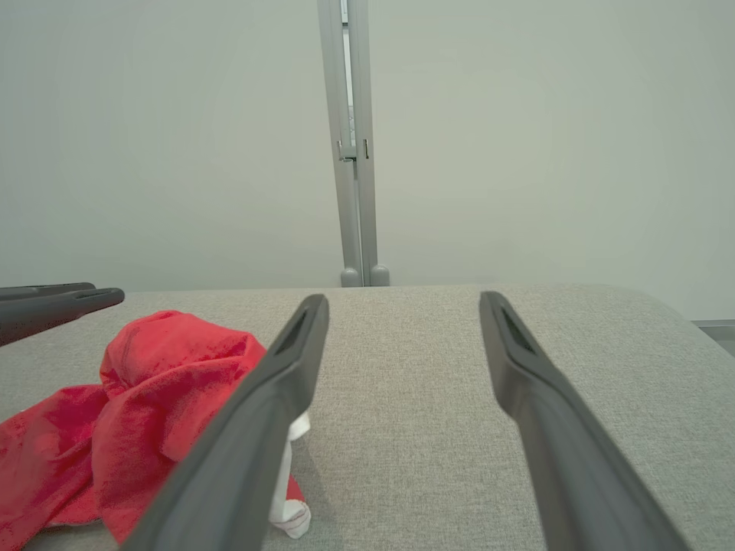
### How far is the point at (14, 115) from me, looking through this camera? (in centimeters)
In camera coordinates, the point at (14, 115) has a depth of 65.7 centimeters.

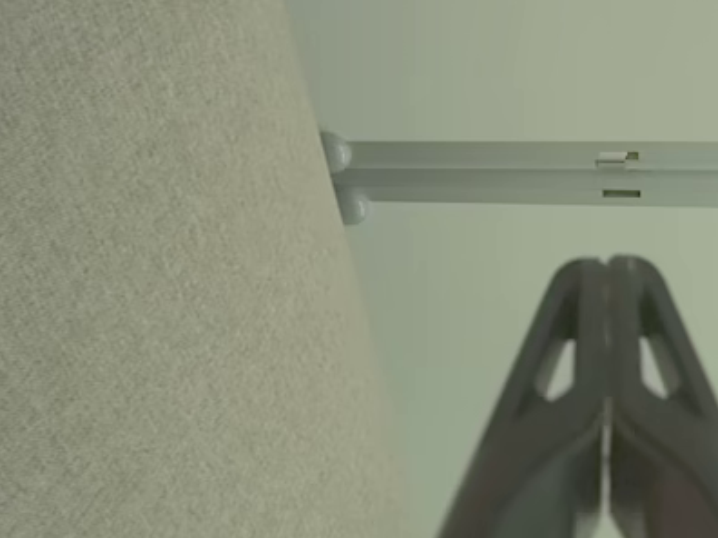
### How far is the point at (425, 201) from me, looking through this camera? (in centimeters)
In camera coordinates, the point at (425, 201) has a depth of 79.2 centimeters.

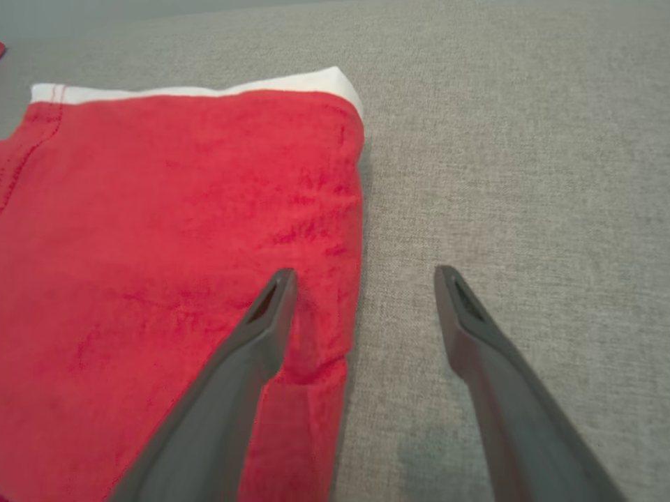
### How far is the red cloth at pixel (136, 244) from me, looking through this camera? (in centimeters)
In camera coordinates, the red cloth at pixel (136, 244) has a depth of 11.7 centimeters.

